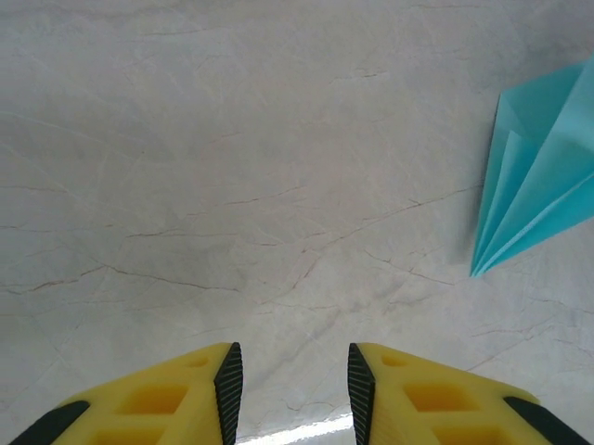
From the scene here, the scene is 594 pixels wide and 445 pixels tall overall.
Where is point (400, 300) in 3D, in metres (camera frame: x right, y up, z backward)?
(0.060, -0.042, -0.199)

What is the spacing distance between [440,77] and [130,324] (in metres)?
0.22

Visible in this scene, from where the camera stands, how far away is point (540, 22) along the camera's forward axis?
262mm

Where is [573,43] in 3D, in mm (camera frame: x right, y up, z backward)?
(210, 135, -270)

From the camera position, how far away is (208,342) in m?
0.17

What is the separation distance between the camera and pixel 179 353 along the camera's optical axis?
0.16m

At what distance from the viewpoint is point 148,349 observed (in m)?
0.16

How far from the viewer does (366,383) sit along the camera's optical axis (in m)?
0.07

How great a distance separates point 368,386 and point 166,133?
14.5 cm

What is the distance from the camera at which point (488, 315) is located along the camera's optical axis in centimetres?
21.6

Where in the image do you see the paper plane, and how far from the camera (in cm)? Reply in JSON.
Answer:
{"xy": [538, 195], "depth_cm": 20.3}

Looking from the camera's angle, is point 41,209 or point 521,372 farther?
point 521,372

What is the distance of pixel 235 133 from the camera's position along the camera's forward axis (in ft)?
0.60

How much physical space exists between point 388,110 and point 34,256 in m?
0.19

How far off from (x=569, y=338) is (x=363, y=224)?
163 mm

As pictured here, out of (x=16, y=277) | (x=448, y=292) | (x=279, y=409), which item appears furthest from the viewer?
(x=448, y=292)

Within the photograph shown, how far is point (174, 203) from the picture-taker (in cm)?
17.0

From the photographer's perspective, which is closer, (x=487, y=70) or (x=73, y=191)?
(x=73, y=191)
